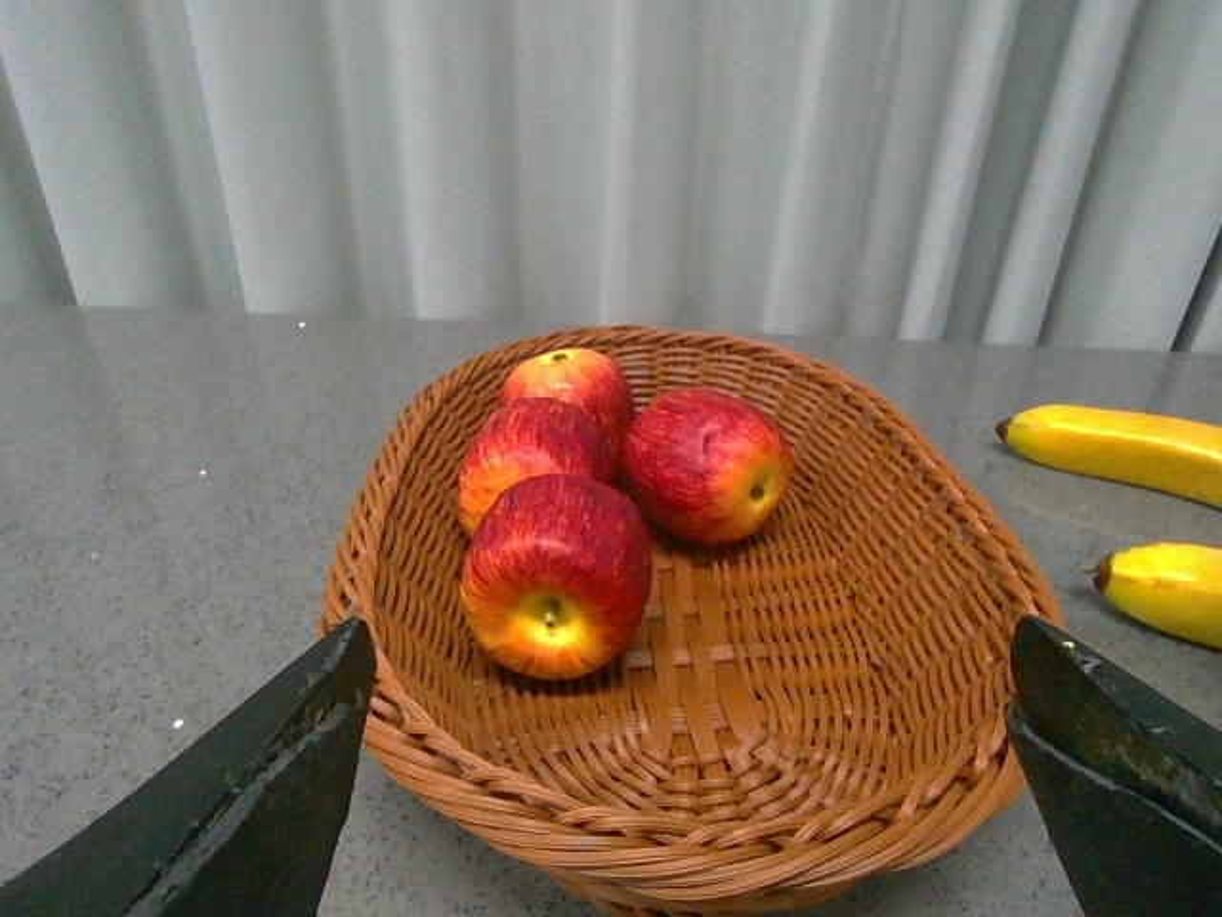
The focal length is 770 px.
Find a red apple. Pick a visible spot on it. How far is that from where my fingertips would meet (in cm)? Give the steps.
Where the fingertips would meet: pixel (676, 630), depth ≈ 10.2 cm
Red apple: pixel (527, 438), depth ≈ 30.7 cm
Forward = object depth − fingertip depth = 30.7 − 10.2 = 20.5 cm
Right of the fingertips ≈ -4.2 cm
Down from the fingertips ≈ -3.4 cm
Straight-line distance = √(forward² + right² + down²) = √(20.5² + (-4.2)² + (-3.4)²) = 21.2 cm
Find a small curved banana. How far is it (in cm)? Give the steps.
Position in the image: (1165, 453)
Edges: (1106, 478), (1122, 411)
Size in the image = √((1122 − 1106)² + (478 − 411)²) = 69 px
Real size ≈ 4.0 cm
Depth = focal length × real size / size in the image = 770 × 4.0 / 69 = 44.6 cm
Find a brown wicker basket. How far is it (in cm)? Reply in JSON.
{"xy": [791, 740], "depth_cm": 25.7}
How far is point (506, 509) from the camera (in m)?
0.258
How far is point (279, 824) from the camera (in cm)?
7.6
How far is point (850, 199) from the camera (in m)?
0.624
